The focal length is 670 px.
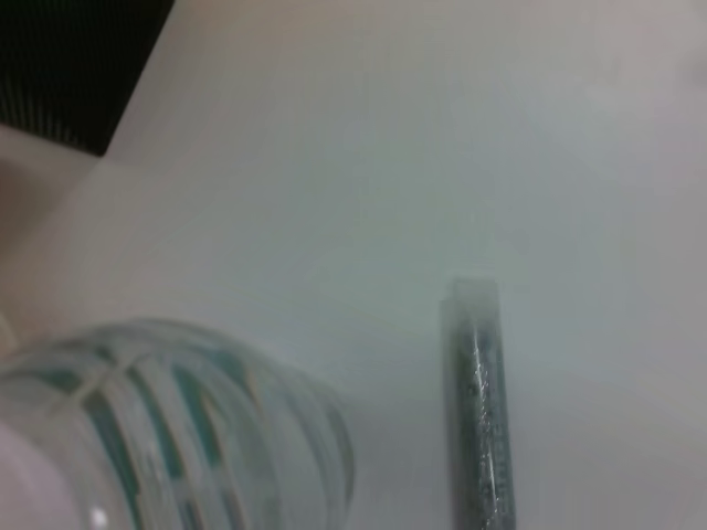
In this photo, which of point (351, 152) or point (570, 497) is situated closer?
point (570, 497)

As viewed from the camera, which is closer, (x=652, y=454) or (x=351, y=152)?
(x=652, y=454)

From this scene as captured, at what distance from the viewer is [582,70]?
0.760 ft

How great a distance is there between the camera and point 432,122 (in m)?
0.231

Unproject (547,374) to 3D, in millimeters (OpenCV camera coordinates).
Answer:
(62, 33, 209)

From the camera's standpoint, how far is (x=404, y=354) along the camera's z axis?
213mm

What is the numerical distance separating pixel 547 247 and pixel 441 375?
0.177 ft

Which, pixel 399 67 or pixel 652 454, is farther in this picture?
pixel 399 67

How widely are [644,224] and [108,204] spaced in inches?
6.97

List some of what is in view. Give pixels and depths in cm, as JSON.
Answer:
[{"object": "knife", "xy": [477, 410], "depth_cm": 20.7}, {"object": "pen holder", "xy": [66, 66], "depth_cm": 19.9}]

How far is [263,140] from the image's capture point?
0.233 m

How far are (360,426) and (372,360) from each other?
0.021 metres

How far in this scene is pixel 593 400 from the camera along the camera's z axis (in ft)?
0.677

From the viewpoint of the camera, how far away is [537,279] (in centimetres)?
21.6

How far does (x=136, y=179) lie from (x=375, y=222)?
83 millimetres

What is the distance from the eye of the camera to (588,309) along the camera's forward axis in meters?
0.213

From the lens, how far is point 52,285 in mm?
225

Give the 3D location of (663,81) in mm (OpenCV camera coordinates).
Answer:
(107, -63, 229)
